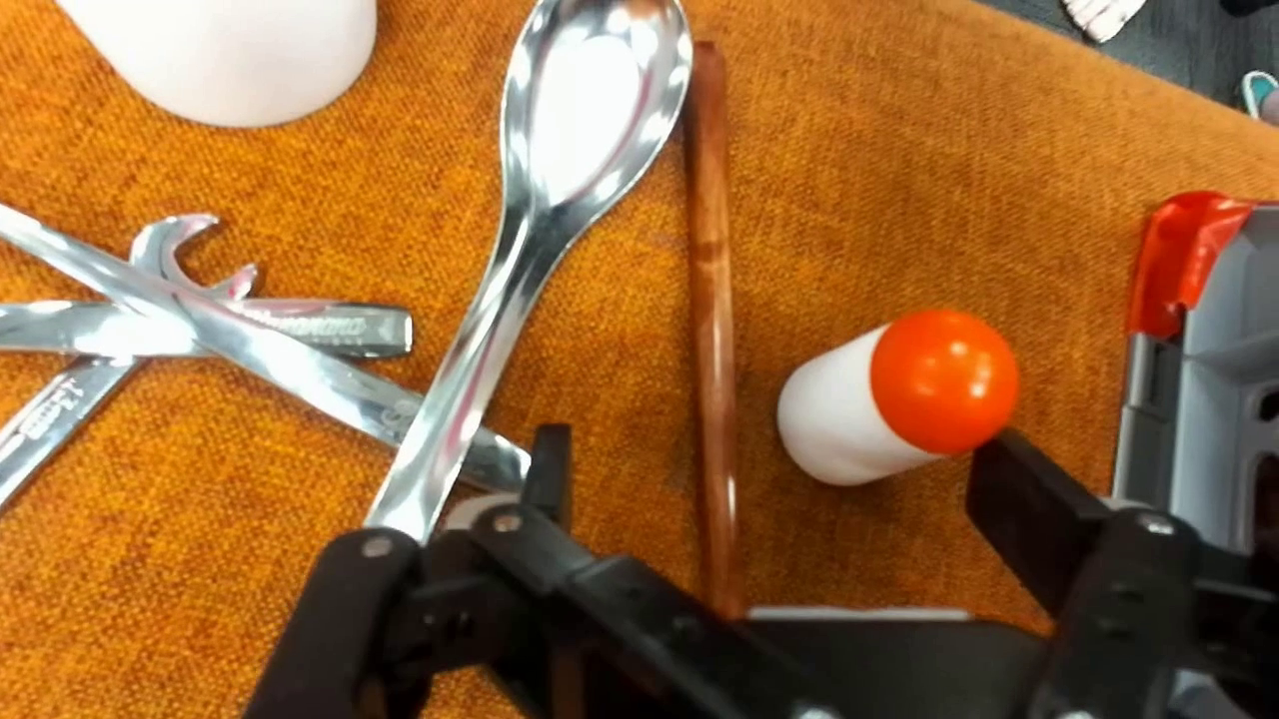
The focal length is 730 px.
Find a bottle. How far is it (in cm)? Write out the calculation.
Pixel: (894, 402)
Edge pixels: (876, 328), (918, 466)
Size in the image = √((918 − 876)² + (466 − 328)²) = 144 px
Real size ≈ 2.9 cm
Distance from the camera = focal length × real size ÷ size in the image = 730 × 2.9 ÷ 144 = 14.7 cm
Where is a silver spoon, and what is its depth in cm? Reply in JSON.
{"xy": [602, 58], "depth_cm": 18.3}
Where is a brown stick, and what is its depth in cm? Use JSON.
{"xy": [707, 96], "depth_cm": 20.5}
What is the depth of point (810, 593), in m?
0.186
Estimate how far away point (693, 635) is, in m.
0.084
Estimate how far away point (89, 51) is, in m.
0.187
